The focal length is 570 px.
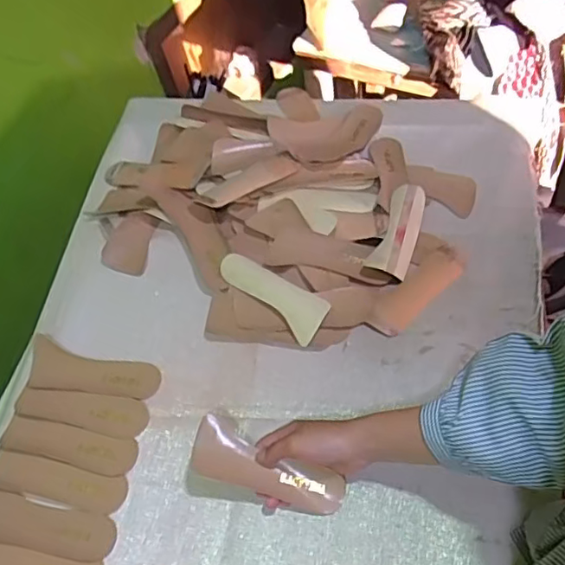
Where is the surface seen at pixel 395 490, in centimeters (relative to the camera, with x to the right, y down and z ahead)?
(11.2, 20.6, 53.8)

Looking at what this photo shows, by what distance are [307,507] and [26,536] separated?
0.28 metres

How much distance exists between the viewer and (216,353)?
0.67m

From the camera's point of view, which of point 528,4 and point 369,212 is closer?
point 369,212

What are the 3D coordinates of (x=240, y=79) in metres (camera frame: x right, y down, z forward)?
(-0.105, -0.549, 1.681)

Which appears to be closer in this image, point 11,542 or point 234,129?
point 11,542

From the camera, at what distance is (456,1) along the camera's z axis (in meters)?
1.08

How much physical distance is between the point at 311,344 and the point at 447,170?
30.9cm

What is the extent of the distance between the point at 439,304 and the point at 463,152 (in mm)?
231

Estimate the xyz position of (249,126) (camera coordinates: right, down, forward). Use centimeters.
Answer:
(-4.2, -21.0, 83.3)

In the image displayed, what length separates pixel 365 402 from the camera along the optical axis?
0.61m

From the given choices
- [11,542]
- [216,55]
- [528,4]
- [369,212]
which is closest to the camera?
[11,542]

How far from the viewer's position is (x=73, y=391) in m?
0.66

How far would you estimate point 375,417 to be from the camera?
0.50 metres

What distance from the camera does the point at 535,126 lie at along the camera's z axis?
40.05 inches

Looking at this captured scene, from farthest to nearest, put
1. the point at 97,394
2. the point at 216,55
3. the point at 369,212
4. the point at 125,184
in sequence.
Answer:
the point at 216,55, the point at 125,184, the point at 369,212, the point at 97,394

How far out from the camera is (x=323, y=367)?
0.63m

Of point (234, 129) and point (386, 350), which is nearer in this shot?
point (386, 350)

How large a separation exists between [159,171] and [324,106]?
0.25 metres

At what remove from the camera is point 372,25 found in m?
1.16

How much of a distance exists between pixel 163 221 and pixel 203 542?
0.41 metres

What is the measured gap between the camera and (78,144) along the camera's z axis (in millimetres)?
1201

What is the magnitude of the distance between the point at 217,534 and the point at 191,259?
0.34 meters
